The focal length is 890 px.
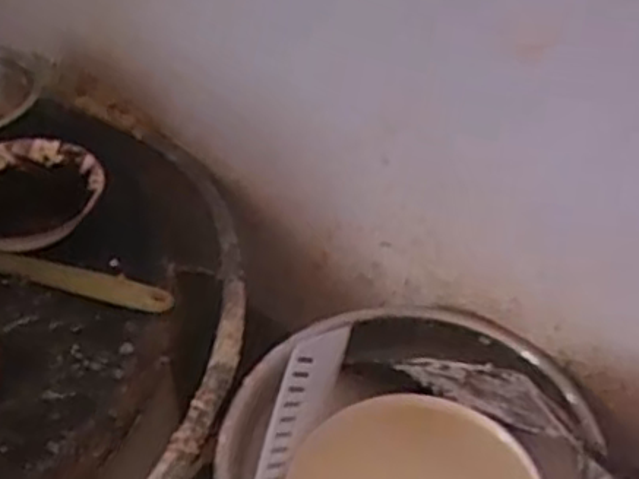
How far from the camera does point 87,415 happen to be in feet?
2.192

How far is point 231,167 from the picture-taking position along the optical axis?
955 millimetres

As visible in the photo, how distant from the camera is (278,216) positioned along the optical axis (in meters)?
0.942

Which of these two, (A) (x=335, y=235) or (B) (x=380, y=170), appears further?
(A) (x=335, y=235)

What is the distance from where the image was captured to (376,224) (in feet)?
2.678

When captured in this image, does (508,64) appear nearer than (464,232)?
Yes

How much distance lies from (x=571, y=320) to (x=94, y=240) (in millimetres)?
498

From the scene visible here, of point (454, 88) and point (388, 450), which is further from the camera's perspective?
point (388, 450)

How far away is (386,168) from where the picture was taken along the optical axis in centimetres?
75.8

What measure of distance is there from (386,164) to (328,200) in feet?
0.376

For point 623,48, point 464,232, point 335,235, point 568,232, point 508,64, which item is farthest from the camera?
point 335,235

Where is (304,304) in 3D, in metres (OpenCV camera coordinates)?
(-0.016, 0.071, 0.963)

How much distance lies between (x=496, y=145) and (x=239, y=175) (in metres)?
0.369

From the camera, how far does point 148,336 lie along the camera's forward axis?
0.736 meters

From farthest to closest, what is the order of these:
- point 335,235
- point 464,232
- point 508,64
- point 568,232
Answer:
point 335,235
point 464,232
point 568,232
point 508,64

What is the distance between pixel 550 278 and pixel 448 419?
5.84 inches

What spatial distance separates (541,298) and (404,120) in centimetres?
18.1

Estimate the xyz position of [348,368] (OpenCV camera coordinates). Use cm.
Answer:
(2.5, 11.1, 76.0)

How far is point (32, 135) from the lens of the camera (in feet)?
2.797

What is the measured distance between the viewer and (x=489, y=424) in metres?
0.733

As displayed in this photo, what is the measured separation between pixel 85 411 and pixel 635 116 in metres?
0.442

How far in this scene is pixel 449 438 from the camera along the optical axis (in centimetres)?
74.7

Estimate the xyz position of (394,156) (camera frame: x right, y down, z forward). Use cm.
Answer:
(6.2, -6.9, 74.1)
